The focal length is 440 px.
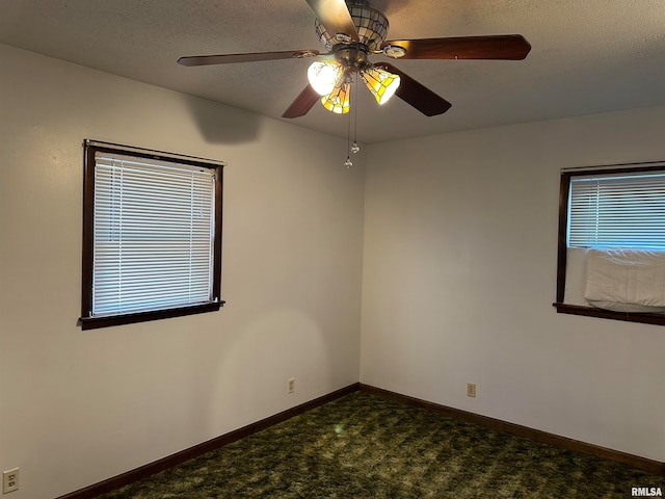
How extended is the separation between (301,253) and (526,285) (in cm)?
188

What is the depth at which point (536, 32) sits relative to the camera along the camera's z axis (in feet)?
6.42

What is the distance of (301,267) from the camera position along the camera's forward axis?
3.91 m

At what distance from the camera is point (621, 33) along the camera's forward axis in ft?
6.40

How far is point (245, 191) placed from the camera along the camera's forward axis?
3.42 m

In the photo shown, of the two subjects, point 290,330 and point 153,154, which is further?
point 290,330

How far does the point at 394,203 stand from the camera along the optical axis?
4.33 metres

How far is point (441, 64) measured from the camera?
235 cm

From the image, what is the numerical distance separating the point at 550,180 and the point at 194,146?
2668 millimetres

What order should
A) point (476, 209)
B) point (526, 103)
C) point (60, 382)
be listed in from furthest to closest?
point (476, 209) → point (526, 103) → point (60, 382)

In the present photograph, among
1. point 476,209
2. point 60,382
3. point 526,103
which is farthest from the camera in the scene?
point 476,209

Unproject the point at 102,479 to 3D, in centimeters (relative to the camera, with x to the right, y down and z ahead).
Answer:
(-138, 138, 265)

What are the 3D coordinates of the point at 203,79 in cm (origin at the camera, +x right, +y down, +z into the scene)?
(-79, -103, 269)

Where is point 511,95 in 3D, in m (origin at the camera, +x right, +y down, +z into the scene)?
(1.15, -0.99, 2.84)

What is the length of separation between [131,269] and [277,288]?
4.10 ft

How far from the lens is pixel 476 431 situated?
11.9 feet

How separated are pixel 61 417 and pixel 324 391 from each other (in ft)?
7.49

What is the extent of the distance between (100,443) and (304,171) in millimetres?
2516

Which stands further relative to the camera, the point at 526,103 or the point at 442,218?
the point at 442,218

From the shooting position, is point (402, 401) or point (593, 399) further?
point (402, 401)

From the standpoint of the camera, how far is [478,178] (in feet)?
12.4

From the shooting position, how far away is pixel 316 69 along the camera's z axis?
65.8 inches

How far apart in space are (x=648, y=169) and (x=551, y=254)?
85 cm
